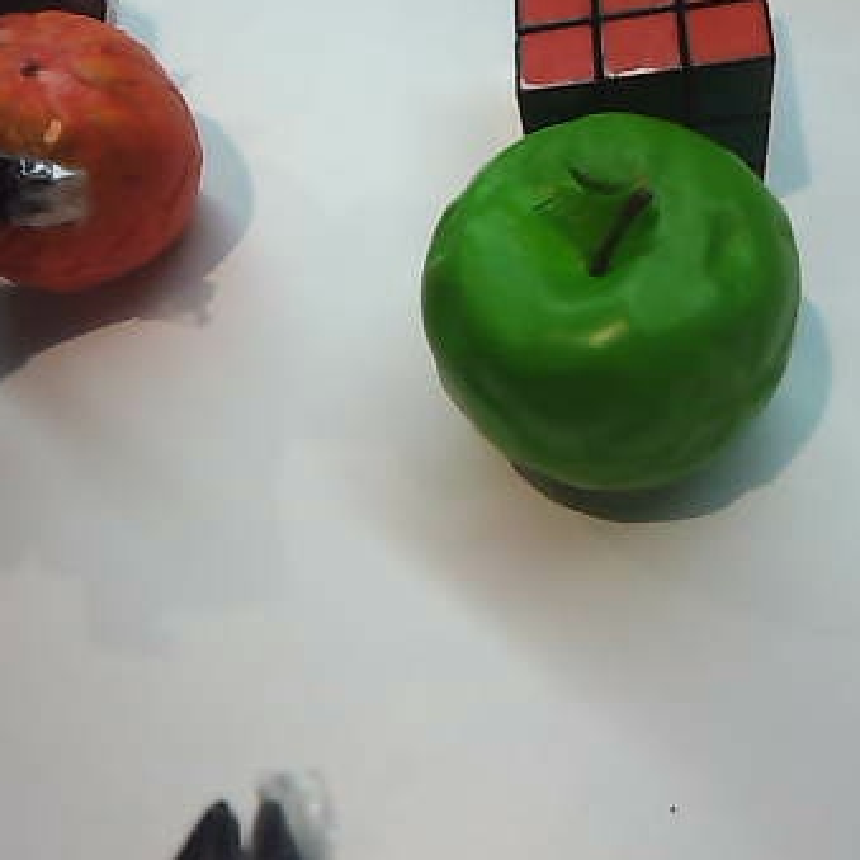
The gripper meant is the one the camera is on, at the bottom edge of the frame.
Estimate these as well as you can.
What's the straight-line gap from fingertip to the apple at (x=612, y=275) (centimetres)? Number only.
15.6

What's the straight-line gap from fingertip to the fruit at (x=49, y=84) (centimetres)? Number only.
23.9

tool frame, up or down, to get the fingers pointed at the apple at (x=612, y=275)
down

